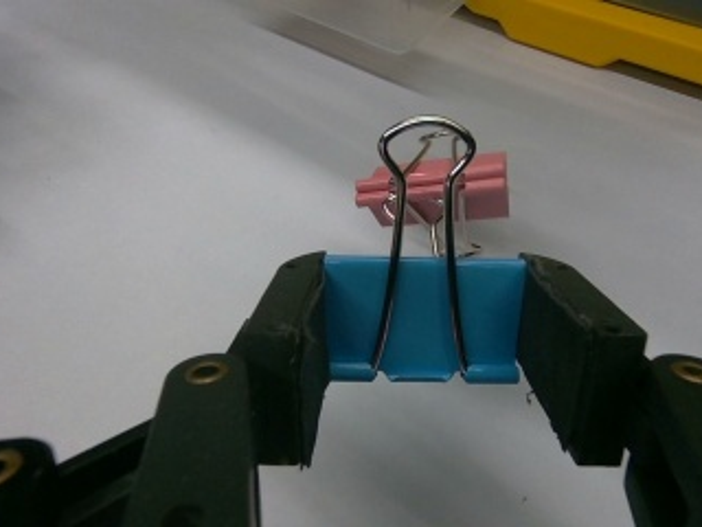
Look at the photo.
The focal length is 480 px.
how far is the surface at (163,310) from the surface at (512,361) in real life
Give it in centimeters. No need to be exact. About 13 centimeters
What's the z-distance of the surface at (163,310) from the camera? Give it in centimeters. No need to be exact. About 18 centimeters
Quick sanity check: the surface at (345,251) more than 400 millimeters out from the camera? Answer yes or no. No
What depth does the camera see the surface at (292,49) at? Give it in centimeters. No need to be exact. About 26 centimeters
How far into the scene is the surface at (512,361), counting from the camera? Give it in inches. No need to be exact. About 3 inches
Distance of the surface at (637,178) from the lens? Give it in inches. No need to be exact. About 7 inches
